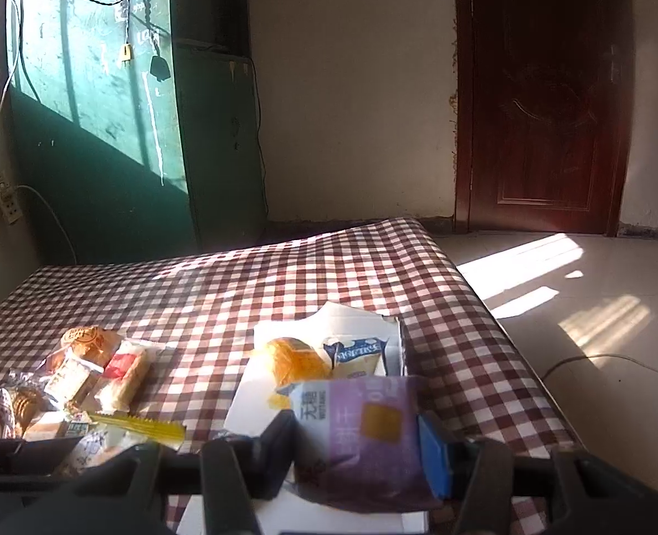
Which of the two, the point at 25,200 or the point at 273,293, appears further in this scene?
the point at 25,200

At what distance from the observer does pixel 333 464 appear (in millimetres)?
116

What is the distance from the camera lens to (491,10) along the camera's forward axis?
141.8 cm

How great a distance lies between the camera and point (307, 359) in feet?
1.166

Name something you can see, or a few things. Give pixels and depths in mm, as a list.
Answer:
- green cabinet [129,145]: 946 mm
- purple snack packet [368,439]: 119 mm
- brown door [537,84]: 1544 mm

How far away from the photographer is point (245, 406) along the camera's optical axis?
37.1cm

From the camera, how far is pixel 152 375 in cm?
42.9

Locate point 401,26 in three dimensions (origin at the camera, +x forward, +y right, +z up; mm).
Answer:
(1487, 275, 1011)

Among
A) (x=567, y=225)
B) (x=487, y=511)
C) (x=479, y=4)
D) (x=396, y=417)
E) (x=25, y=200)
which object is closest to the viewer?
(x=487, y=511)

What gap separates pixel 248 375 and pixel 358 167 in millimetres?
1468

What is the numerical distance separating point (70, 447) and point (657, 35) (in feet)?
8.092

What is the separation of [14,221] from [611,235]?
254.8 cm

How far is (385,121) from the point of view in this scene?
5.492 ft

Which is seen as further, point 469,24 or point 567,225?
point 567,225

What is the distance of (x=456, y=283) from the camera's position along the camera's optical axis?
1.793 feet

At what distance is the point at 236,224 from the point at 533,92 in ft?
4.518

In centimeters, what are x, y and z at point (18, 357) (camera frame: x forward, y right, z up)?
(46.7, -45.7, -11.1)

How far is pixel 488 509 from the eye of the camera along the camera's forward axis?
5.8 centimetres
